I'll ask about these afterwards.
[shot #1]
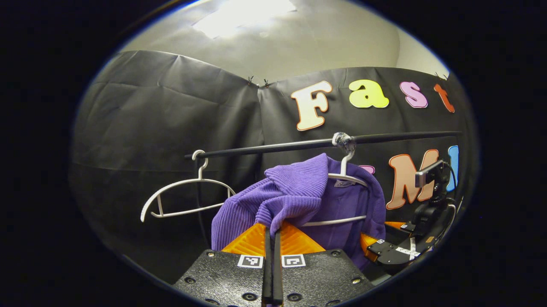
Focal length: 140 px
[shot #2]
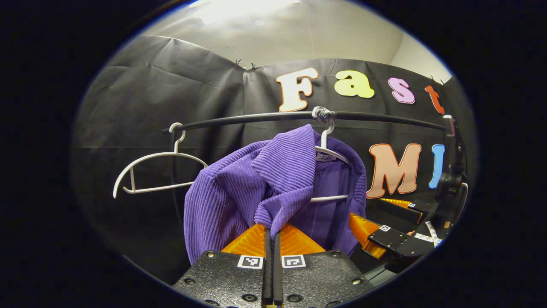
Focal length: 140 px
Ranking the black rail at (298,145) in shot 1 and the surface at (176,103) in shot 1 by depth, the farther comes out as the surface at (176,103) in shot 1.
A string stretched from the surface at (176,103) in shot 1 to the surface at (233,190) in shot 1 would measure 21 inches.
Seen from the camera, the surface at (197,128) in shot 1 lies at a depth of 20 inches.
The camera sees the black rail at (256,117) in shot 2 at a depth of 10 inches.
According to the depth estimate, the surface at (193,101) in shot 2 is 19 inches from the camera.
